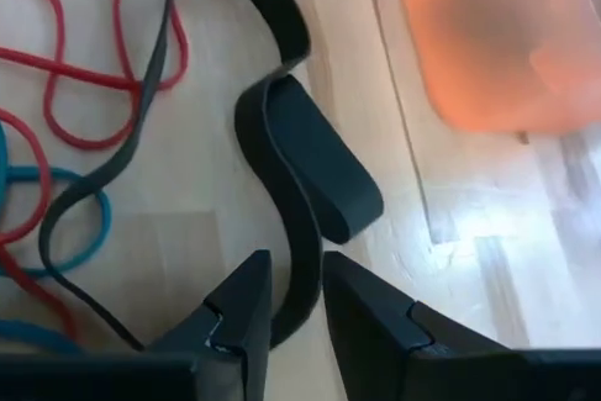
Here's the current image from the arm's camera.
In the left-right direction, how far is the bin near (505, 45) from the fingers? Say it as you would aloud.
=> Three inches to the right.
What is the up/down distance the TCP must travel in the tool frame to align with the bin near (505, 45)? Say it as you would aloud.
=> Two inches up.
